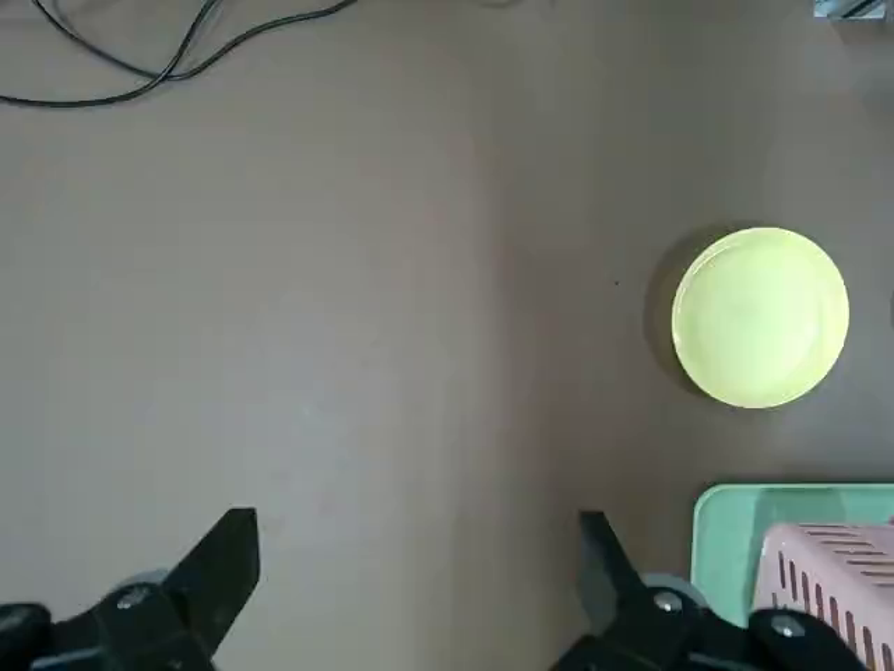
How far off is the pink basket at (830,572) from the hand's fingertips?
A. 8 inches B. 16 inches
Answer: B
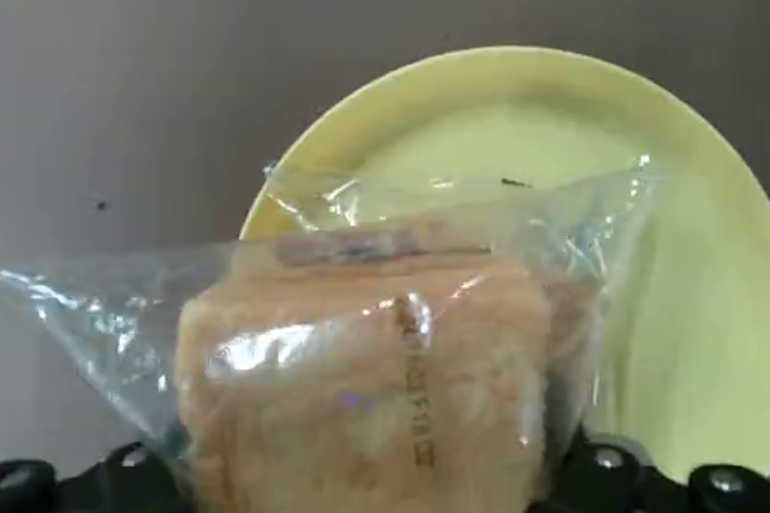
How far off is the yellow plate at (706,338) from the hand's fingertips?
A. 9 inches B. 19 inches C. 4 inches
Answer: C
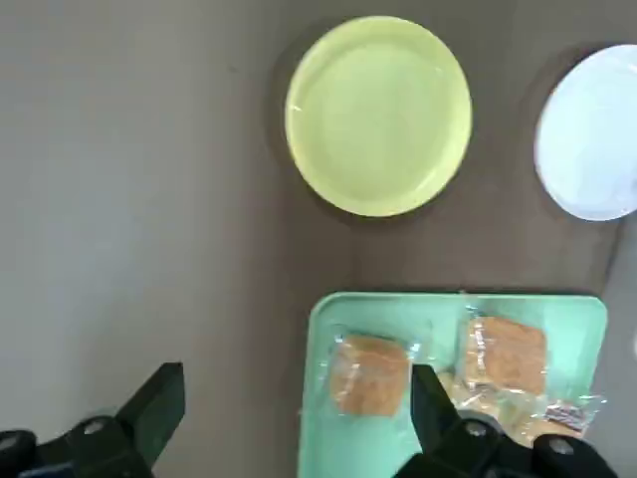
How far off is the yellow plate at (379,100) from the hand's fingertips?
A. 12 inches B. 21 inches
Answer: A
